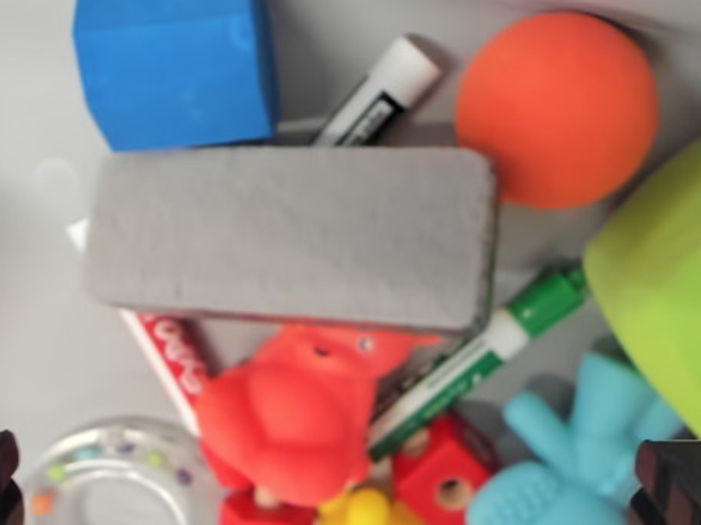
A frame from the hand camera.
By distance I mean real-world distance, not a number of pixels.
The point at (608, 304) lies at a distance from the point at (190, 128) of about 14.0 cm.
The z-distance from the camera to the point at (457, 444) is 28.0 cm.
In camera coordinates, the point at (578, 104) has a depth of 21.9 cm.
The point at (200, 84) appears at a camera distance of 22.1 cm.
